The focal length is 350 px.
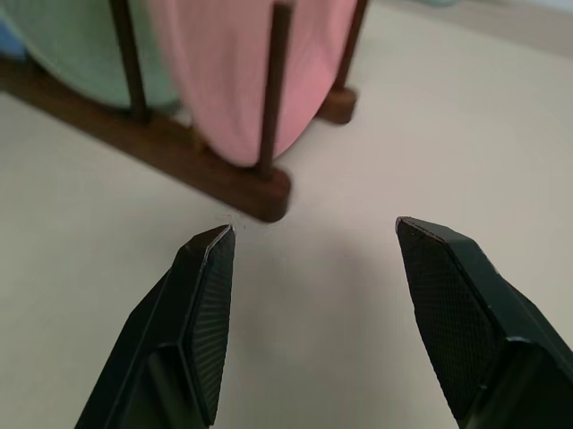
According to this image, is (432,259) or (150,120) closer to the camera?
(432,259)

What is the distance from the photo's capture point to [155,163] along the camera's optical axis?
0.187m

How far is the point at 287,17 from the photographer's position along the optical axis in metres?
0.113

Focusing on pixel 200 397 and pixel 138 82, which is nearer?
pixel 200 397

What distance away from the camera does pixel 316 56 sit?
208mm

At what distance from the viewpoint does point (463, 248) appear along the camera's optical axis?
0.242ft

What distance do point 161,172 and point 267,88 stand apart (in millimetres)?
85

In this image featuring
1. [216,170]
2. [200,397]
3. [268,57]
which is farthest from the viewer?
[216,170]

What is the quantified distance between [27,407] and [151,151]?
120 mm

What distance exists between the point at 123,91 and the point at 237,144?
79 millimetres

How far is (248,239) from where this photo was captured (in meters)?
0.163

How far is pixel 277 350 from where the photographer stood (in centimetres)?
11.9

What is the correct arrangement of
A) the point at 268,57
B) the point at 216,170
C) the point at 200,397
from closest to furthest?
1. the point at 200,397
2. the point at 268,57
3. the point at 216,170

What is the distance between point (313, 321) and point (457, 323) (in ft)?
0.225

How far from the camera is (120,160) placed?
0.630ft

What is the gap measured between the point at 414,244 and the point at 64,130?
202mm

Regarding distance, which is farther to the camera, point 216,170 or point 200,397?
point 216,170

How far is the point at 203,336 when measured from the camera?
2.65 inches

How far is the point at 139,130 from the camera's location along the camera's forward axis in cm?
18.5

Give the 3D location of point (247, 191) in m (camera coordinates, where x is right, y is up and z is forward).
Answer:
(-0.016, 0.010, 0.165)

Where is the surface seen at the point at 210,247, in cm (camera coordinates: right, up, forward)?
(-1.6, -0.7, 7.8)

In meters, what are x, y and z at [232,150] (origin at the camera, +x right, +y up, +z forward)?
(-0.020, 0.026, 0.146)

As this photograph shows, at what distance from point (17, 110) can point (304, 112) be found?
171mm
